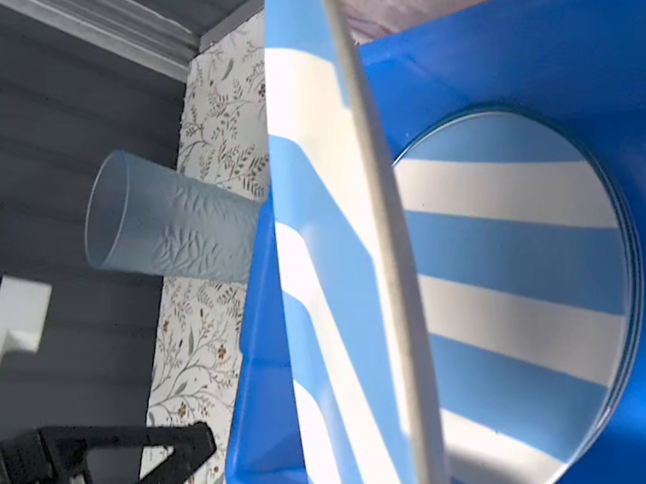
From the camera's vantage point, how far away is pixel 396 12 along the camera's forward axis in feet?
0.976

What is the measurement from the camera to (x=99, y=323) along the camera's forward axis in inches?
29.39

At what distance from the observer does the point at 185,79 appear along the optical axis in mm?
851

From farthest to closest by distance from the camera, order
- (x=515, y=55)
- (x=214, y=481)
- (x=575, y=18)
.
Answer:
(x=214, y=481) → (x=515, y=55) → (x=575, y=18)

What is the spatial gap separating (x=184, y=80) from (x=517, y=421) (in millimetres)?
707

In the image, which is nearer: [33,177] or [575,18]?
[575,18]

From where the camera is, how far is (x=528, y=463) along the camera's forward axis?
0.241 meters

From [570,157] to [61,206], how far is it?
62.8cm

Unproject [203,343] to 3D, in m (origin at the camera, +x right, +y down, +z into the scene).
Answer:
(-0.114, 0.100, 0.624)

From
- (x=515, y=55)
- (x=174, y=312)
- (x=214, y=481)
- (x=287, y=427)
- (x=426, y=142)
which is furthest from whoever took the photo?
(x=174, y=312)

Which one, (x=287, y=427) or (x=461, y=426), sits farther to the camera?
(x=287, y=427)

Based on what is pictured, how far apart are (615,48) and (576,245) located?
0.266ft

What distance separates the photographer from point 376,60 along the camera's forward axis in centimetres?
30.3

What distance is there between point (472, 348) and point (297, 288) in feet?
0.486

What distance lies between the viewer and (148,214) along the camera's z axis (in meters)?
0.451

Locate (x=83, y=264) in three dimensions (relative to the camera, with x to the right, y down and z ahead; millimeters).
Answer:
(-264, 29, 746)

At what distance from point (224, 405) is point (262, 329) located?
0.236m

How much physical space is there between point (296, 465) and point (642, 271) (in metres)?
0.235

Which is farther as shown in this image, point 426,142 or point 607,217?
point 426,142

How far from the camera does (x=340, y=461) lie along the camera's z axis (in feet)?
0.478

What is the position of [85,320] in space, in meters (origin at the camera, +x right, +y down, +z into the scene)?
(-0.262, 0.089, 0.738)

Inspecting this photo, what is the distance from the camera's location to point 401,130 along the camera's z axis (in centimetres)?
38.4

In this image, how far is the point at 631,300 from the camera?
224 mm
